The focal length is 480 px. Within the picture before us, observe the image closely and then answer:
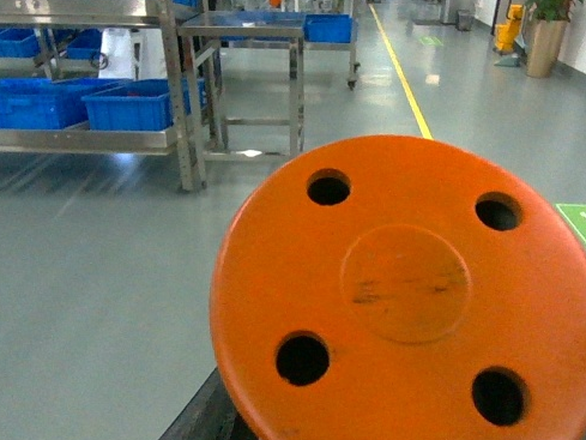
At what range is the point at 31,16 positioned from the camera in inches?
78.01

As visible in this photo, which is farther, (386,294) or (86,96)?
(86,96)

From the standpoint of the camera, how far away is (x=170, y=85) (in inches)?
87.33

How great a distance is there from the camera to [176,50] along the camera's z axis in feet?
7.102

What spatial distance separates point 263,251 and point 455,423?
4.1 cm

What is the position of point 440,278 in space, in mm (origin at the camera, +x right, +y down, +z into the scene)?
(25, 10, 80)

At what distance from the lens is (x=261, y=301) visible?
8.0cm

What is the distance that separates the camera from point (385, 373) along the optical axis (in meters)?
0.078

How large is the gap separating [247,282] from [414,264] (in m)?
0.028

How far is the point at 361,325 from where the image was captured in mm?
80

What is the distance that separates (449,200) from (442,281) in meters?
0.013

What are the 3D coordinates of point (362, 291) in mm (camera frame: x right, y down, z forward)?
(12, 12, 81)

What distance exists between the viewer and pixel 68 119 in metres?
2.344

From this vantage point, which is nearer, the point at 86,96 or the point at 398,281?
the point at 398,281

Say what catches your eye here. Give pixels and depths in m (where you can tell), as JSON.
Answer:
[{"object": "orange cap", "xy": [409, 321], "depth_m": 0.078}, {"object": "potted plant", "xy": [547, 8]}]

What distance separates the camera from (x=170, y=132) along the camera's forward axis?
228.8cm

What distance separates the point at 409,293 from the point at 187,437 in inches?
1.65
